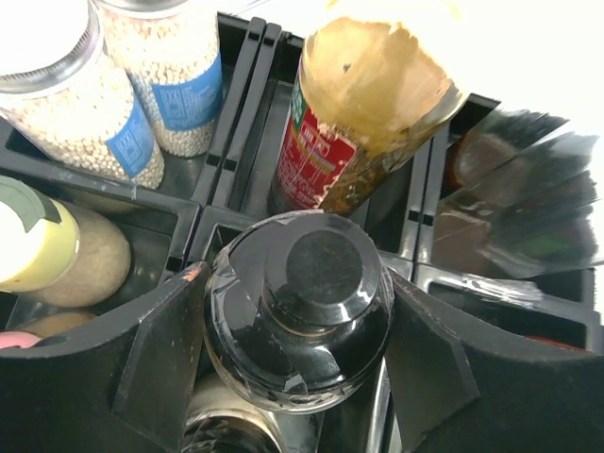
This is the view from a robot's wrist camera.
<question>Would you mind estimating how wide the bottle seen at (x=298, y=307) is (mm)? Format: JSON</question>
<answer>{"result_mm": 49}</answer>
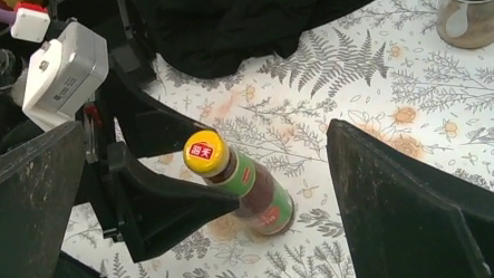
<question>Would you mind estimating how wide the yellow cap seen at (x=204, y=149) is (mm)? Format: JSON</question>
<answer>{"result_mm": 34}</answer>
